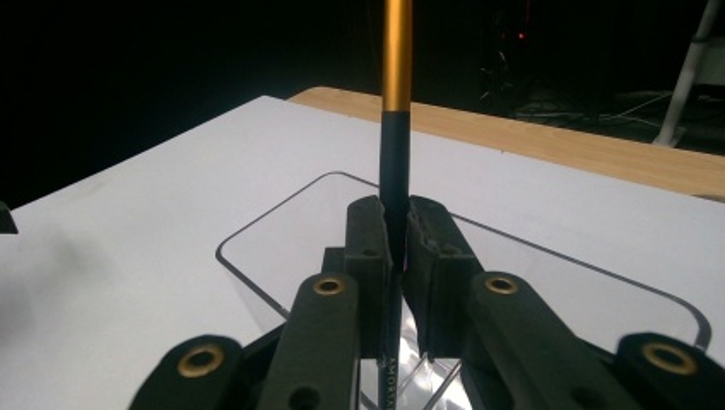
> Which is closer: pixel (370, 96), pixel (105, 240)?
pixel (105, 240)
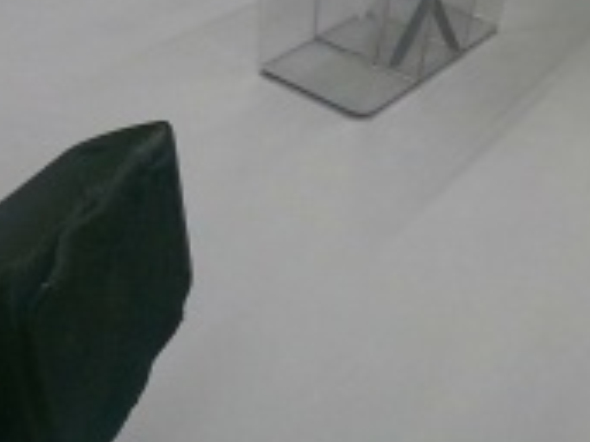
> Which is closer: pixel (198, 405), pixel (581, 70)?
pixel (198, 405)
